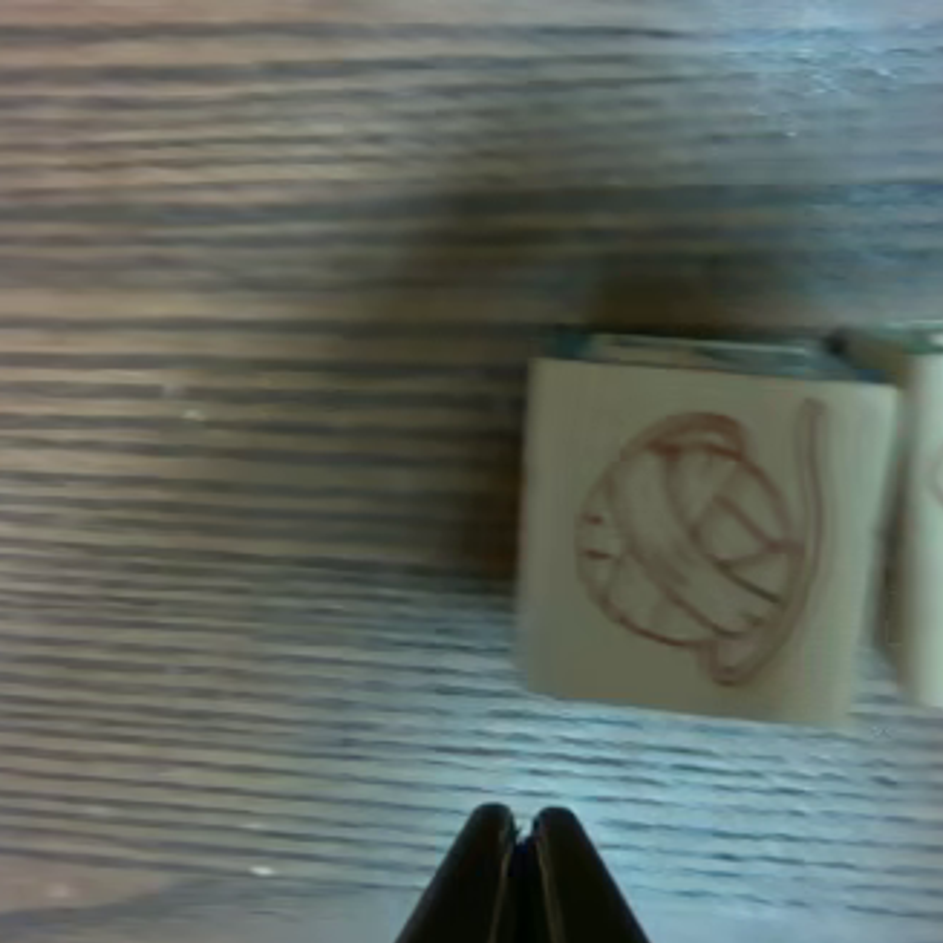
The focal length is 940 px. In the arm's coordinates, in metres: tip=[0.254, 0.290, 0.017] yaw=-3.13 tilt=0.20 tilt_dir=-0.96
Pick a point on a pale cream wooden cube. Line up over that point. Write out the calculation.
Pale cream wooden cube: pixel (710, 445)
Going straight down, the gripper lands at: (541, 740)
Gap right in the picture ≈ 0.017 m
Gap up in the picture ≈ 0.044 m
Picture right, in the arm's axes = (cos(yaw), sin(yaw)) = (cos(-3.13), sin(-3.13)) = (-1.000, -0.012)
Picture up, in the arm's axes = (-sin(yaw), cos(yaw)) = (0.012, -1.000)
Move = gap right × picture right + gap up × picture up = 0.017 × (-1.000, -0.012) + 0.044 × (0.012, -1.000) = (-0.016, -0.044) m
Target = tip + move = (0.254, 0.290) + (-0.016, -0.044) = (0.238, 0.246) m
Distance to move = √((-0.016)² + (-0.044)²) = 0.047 m
Lined up before the move (within 0.02 m)? 0.047 ≥ 0.02, so no
